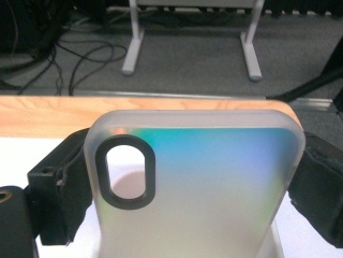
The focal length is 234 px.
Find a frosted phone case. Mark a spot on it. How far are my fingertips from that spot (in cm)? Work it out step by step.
Where the fingertips would meet: at (183, 142), depth: about 11.2 cm
Frosted phone case: at (196, 183), depth: about 7.4 cm
Ahead = object depth - fingertip depth = 7.4 - 11.2 = -3.8 cm
Right of the fingertips: about 0.1 cm
Down from the fingertips: about 1.1 cm
Straight-line distance = sqrt(ahead^2 + right^2 + down^2) = sqrt((-3.8)^2 + 0.1^2 + 1.1^2) = 4.0 cm
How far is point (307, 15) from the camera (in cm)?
187.9
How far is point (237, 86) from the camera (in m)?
1.337
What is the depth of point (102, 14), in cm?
148.8
